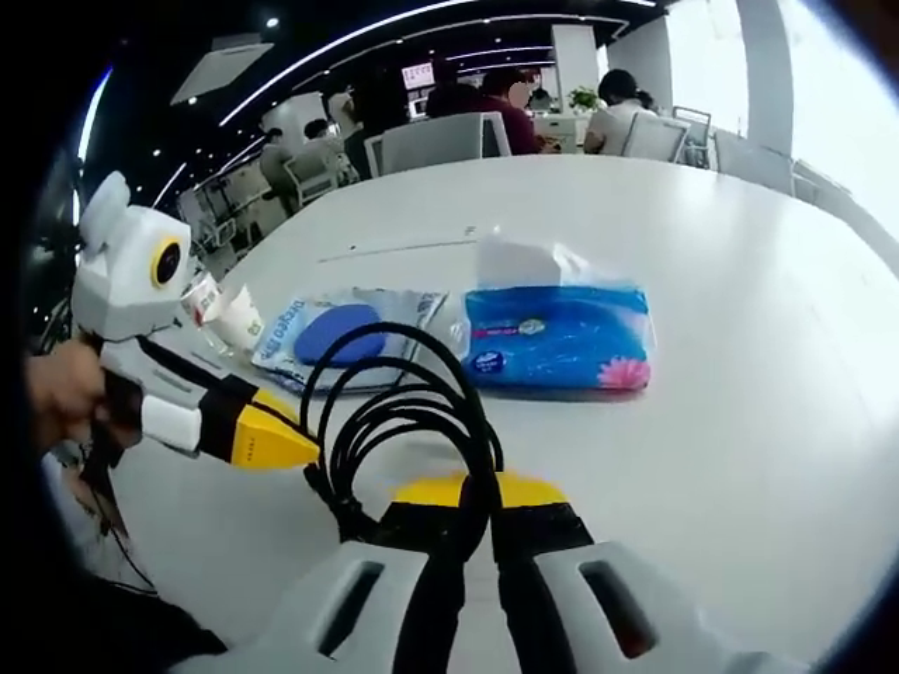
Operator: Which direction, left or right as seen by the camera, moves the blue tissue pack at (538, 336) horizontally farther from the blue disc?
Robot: right
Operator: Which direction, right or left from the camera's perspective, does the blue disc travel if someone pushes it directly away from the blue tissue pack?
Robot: left
